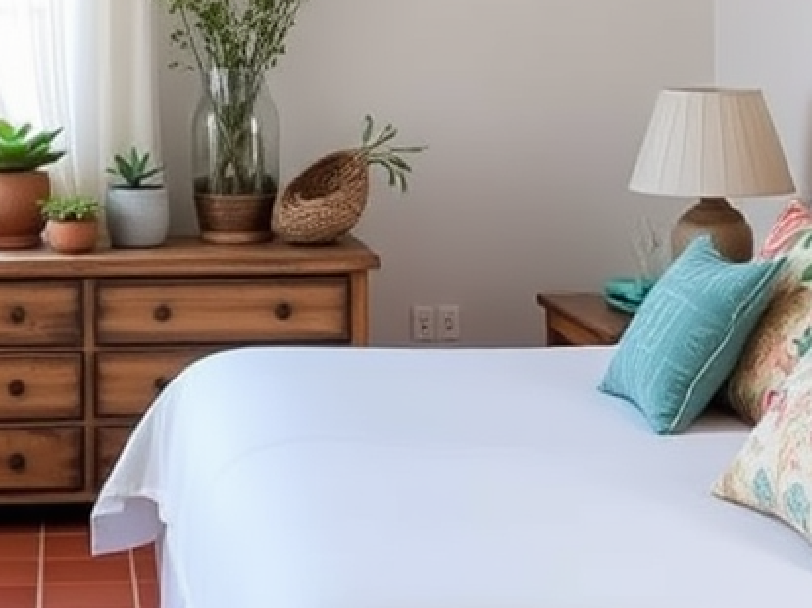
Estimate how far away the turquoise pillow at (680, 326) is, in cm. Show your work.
Endpoints: (761, 257), (651, 432)
True size ≈ 34.1 cm
Size in pixels = sqrt((761 - 651)^2 + (432 - 257)^2) = 207 px
Focal length ≈ 1890 px
Distance from the camera = focal length * true size / size in pixels = 1890 * 34.1 / 207 = 311.3 cm
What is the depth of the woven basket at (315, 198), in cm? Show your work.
Endpoints: (276, 198), (369, 198)
True size ≈ 23.0 cm
Size in pixels = 369 - 276 = 93 px
Distance from the camera = focal length * true size / size in pixels = 1890 * 23.0 / 93 = 467.4 cm
